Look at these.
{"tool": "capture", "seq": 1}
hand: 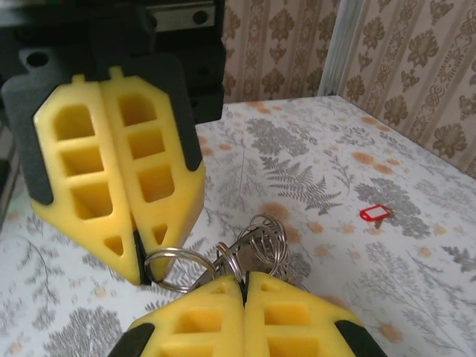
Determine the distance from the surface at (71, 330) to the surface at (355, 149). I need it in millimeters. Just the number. 508
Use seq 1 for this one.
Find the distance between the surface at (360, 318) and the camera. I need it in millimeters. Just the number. 282
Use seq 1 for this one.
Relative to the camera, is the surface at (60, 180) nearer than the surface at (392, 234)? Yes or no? Yes.
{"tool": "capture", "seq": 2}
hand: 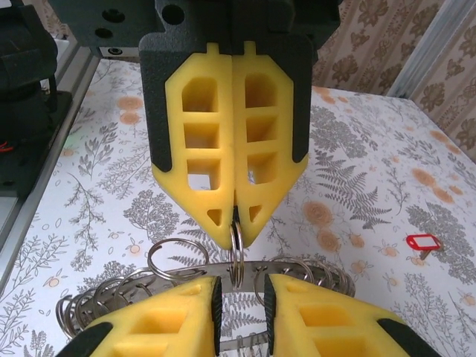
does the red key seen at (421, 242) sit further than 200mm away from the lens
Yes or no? Yes.
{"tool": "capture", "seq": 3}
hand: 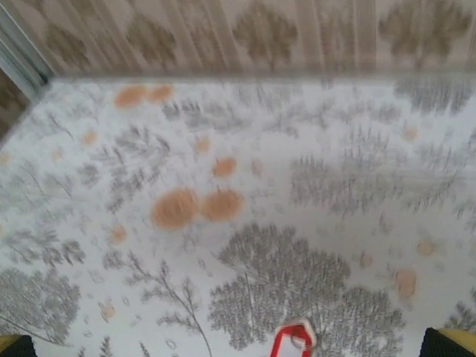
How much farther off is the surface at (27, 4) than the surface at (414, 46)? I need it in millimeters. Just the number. 128
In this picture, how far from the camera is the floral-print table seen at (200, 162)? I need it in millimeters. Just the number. 348
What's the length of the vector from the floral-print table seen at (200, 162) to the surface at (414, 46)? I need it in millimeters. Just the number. 212
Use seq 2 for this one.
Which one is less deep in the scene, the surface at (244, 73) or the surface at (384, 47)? surface at (244, 73)
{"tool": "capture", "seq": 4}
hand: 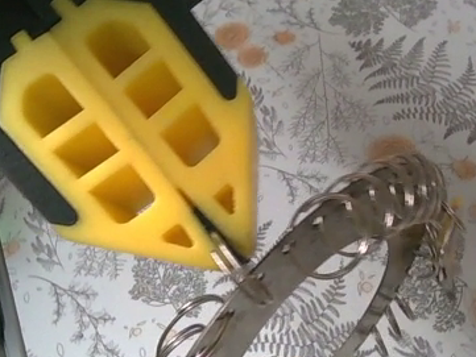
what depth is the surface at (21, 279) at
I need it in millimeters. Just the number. 417
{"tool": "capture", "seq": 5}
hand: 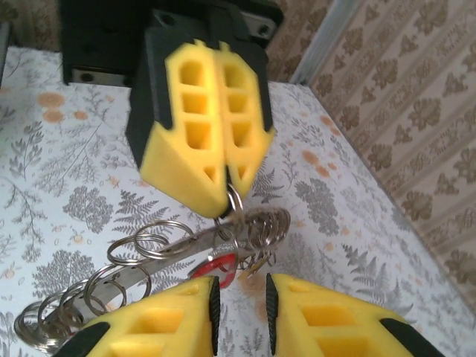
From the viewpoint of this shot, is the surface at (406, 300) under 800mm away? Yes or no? Yes.
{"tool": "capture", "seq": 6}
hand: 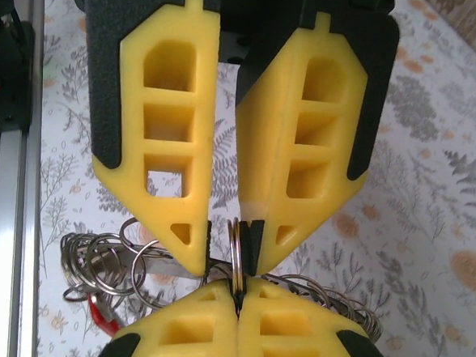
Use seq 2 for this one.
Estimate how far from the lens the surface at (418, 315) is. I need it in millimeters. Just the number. 302
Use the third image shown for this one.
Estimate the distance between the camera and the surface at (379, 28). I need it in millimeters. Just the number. 351
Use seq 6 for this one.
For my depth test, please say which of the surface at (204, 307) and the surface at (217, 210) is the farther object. surface at (217, 210)
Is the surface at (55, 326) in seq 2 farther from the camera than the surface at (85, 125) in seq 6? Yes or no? No.
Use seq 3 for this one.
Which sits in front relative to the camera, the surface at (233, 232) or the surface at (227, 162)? surface at (233, 232)
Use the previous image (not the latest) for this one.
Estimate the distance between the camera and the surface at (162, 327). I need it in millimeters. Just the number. 71
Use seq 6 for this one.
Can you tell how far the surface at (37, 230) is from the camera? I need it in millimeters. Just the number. 311
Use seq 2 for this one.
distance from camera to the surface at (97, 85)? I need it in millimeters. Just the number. 477
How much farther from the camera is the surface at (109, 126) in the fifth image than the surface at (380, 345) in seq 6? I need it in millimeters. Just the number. 190
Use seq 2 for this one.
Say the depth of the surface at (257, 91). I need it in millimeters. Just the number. 98
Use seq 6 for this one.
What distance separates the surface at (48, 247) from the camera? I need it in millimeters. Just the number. 303
